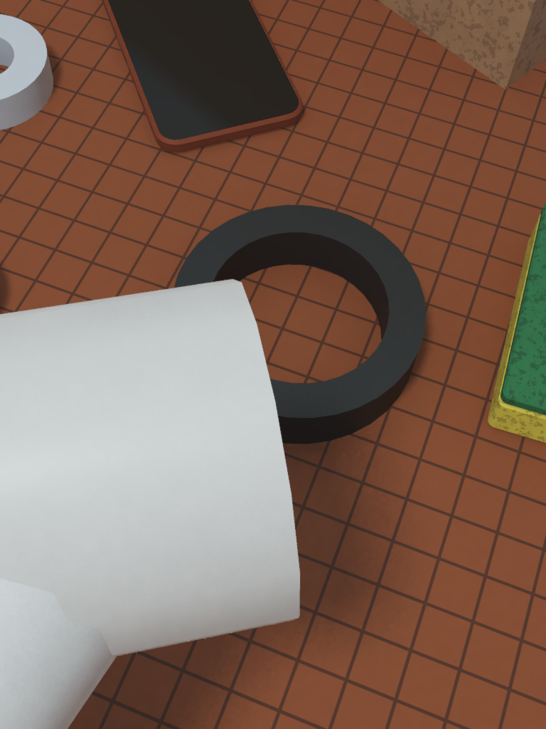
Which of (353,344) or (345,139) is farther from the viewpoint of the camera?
(345,139)

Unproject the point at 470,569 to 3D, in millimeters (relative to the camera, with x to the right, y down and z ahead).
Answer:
(77, 79, 352)

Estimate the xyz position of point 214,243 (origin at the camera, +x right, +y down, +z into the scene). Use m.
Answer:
(-0.026, -0.053, 0.397)

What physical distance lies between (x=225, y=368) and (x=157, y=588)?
45 millimetres

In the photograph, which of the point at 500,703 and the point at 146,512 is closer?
the point at 146,512

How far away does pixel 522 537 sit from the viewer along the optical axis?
36.0cm

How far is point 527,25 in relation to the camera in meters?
0.448

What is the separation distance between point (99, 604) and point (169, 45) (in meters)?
0.372

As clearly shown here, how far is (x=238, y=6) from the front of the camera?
1.632ft

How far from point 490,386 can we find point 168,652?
17.4cm

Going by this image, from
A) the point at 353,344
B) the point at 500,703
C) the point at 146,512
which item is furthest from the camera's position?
the point at 353,344

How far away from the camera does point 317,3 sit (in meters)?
0.513

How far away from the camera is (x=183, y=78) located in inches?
18.44

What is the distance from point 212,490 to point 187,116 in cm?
31.8

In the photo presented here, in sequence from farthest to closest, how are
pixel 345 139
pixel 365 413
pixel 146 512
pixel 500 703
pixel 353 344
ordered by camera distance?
pixel 345 139 → pixel 353 344 → pixel 365 413 → pixel 500 703 → pixel 146 512

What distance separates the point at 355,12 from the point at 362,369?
0.806 ft

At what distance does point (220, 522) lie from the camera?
0.176 m

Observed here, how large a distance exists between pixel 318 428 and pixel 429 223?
0.429 ft

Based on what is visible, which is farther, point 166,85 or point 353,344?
point 166,85

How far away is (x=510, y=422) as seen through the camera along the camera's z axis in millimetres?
374

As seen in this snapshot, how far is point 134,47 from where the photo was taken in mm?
479

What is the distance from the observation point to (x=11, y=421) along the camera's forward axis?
0.174 meters

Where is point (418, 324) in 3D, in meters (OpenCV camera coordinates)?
(0.061, -0.017, 0.379)
